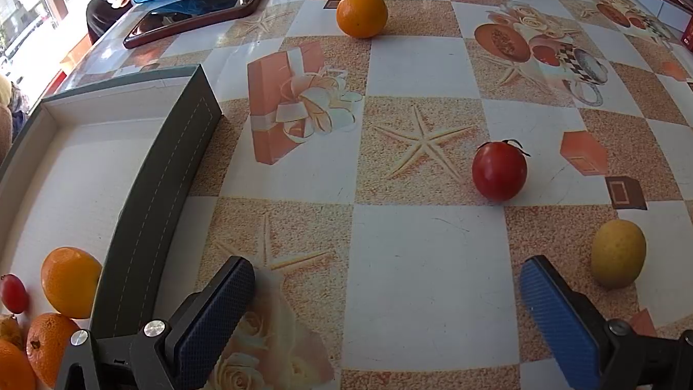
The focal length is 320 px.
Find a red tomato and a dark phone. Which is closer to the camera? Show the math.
Red tomato: pixel (498, 168), depth ≈ 11.6 cm
Dark phone: pixel (235, 1), depth ≈ 24.5 cm
Depths: 11.6 < 24.5
Closer to the camera: red tomato
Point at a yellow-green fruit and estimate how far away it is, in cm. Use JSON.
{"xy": [618, 250], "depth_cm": 9.3}
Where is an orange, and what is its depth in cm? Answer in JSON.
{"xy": [361, 10], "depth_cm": 18.0}
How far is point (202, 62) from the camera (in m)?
0.196
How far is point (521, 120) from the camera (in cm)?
15.6
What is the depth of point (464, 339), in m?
0.096
